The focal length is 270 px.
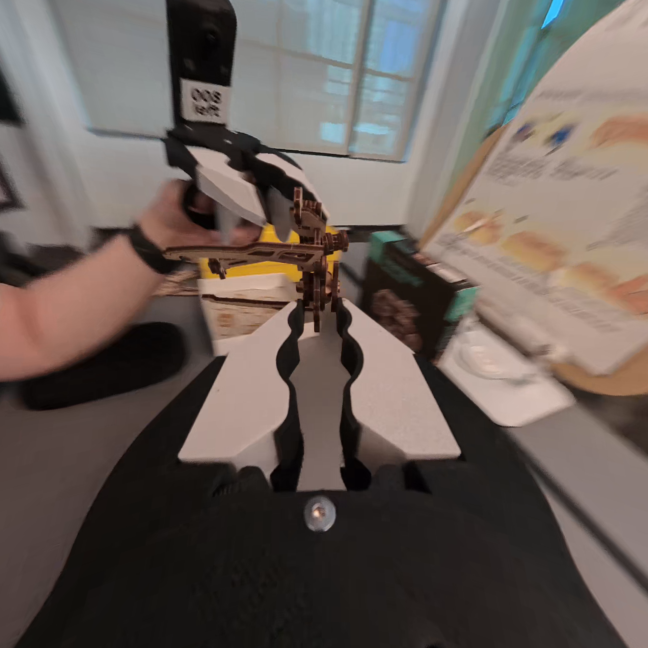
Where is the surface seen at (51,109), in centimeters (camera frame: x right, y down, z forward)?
(-190.9, -150.0, 190.4)

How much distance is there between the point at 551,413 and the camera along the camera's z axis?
41.0cm

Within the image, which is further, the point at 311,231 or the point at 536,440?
the point at 536,440

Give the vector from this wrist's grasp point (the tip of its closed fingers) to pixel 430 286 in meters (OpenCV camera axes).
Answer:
(0.138, -0.036, 0.196)

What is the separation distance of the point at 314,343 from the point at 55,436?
336 mm

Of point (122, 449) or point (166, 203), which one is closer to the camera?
point (166, 203)

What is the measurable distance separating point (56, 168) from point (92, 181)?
26.0 cm

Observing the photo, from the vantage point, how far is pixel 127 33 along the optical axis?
1.889m

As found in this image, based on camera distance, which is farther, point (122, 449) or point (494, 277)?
point (494, 277)

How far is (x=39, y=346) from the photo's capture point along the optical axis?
0.302 m

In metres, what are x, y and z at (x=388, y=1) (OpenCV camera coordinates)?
(0.554, -2.745, 2.317)

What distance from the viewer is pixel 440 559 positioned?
45 mm

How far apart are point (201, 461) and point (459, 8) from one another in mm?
3953

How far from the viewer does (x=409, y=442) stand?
6.6 centimetres

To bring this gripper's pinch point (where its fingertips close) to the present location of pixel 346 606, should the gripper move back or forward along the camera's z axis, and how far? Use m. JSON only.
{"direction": "back", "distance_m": 0.113}

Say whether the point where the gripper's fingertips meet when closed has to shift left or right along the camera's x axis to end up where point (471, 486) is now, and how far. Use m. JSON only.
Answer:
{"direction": "right", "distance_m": 0.033}

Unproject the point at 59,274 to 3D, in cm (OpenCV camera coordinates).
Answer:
(-30.2, -5.6, 31.1)

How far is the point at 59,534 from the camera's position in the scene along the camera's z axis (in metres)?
0.231

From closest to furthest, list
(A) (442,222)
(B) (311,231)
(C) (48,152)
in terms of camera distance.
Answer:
(B) (311,231), (A) (442,222), (C) (48,152)

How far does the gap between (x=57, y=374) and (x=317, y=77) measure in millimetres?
3097

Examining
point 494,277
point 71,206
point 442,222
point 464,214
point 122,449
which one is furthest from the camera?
point 71,206

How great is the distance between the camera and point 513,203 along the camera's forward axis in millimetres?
357

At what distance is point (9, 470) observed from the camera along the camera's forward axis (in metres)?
0.264

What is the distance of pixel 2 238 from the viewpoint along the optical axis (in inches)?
54.53

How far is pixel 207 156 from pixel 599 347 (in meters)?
0.391

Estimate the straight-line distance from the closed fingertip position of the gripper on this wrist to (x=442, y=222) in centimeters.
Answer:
38.1

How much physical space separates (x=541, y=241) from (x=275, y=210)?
31.5cm
